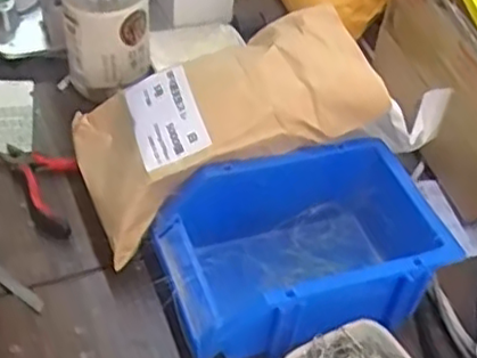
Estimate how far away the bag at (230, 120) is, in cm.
53.5
